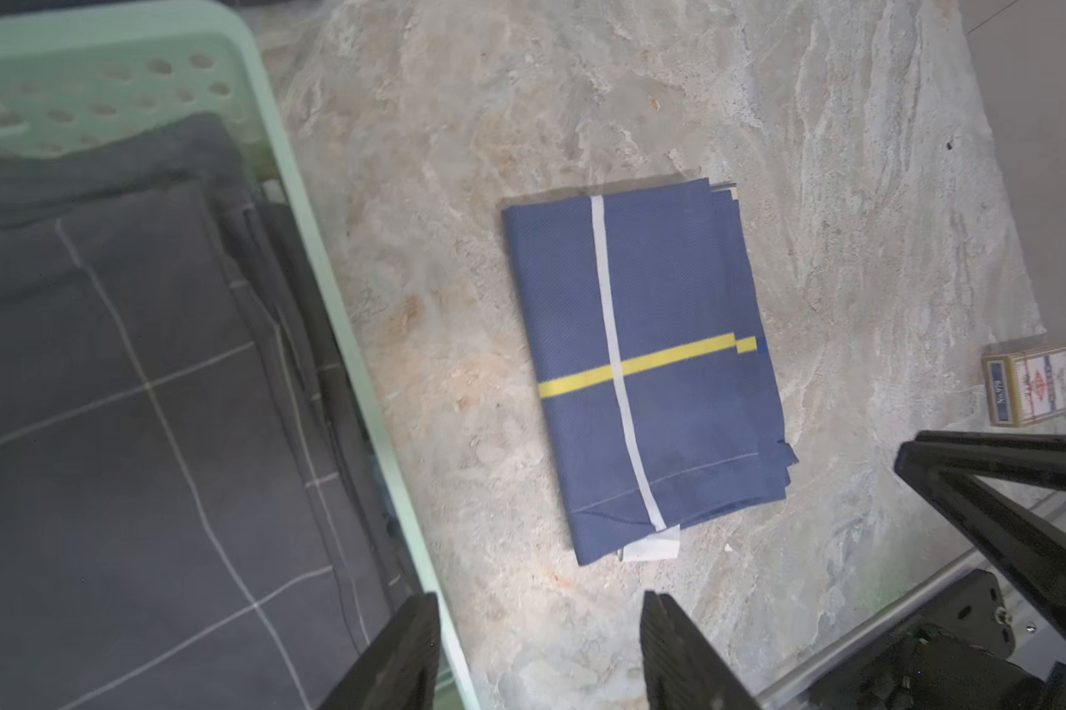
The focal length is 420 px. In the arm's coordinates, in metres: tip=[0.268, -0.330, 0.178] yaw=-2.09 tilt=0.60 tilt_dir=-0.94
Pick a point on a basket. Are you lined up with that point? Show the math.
Basket: pixel (71, 78)
Going straight down, the gripper lands at: (476, 472)
Gap right in the picture ~ -0.154 m
Gap up in the picture ~ 0.153 m
Picture right, in the arm's axes = (cos(yaw), sin(yaw)) = (cos(-2.09), sin(-2.09)) = (-0.496, -0.868)
Picture up, in the arm's axes = (-sin(yaw), cos(yaw)) = (0.868, -0.496)
Move = gap right * picture right + gap up * picture up = -0.154 * (-0.496, -0.868) + 0.153 * (0.868, -0.496) = (0.209, 0.058) m
New position = tip + move = (0.268, -0.330) + (0.209, 0.058) = (0.477, -0.272) m
Distance to move = sqrt(0.209**2 + 0.058**2) = 0.217 m
Lined up (within 0.02 m)? 0.217 >= 0.02, so no
